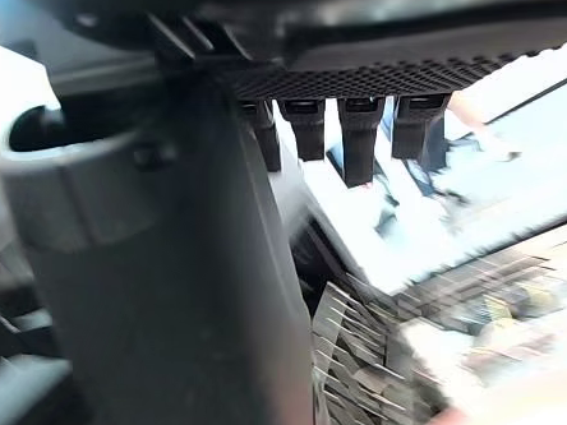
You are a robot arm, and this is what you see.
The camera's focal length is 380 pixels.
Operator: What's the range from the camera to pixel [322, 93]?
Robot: 8.0 centimetres
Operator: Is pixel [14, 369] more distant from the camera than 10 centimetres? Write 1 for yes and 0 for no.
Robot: 1
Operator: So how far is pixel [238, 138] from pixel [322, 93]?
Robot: 2.2 centimetres
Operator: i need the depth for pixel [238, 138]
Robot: 7.0 centimetres
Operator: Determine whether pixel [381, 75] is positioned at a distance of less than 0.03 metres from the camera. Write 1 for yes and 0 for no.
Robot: 0
